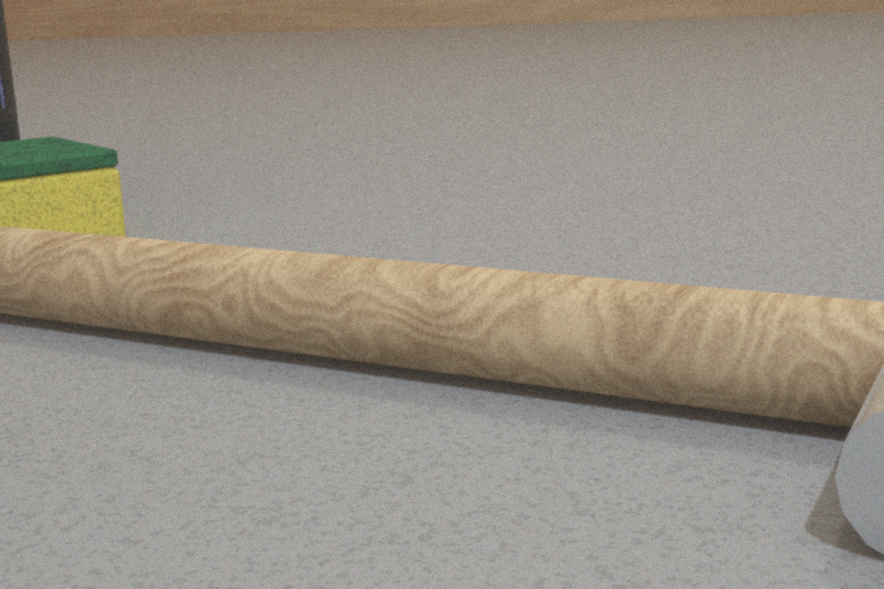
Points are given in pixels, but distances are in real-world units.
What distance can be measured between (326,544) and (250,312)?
100 millimetres

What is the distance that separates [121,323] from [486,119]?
0.51m

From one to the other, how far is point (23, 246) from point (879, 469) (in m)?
0.23

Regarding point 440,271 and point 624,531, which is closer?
point 624,531

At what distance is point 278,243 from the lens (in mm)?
420

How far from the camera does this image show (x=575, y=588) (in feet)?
0.57

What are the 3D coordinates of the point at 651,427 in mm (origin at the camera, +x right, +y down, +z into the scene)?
(42, 27, 235)

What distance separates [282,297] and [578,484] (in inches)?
3.79

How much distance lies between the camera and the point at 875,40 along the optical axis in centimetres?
151.9

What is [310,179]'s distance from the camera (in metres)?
0.56

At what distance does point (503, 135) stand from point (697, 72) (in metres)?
0.48

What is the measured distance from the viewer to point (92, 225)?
1.362ft

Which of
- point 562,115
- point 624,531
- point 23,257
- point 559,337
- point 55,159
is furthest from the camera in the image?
point 562,115

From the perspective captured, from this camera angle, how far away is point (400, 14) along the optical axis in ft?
8.75

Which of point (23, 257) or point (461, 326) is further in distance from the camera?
point (23, 257)

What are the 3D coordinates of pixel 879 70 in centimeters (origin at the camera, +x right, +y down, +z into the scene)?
(39.5, -20.2, 105.4)

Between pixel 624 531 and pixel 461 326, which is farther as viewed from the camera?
pixel 461 326

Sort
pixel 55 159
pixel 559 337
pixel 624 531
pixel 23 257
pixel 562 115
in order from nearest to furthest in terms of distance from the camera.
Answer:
pixel 624 531 → pixel 559 337 → pixel 23 257 → pixel 55 159 → pixel 562 115

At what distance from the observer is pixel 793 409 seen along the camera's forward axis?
0.23 m

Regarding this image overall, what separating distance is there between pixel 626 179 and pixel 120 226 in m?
0.23

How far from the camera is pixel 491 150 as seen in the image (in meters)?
0.64

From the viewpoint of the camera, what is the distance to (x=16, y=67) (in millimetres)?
1632

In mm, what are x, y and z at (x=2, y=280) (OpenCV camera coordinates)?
(-119, -4, 318)
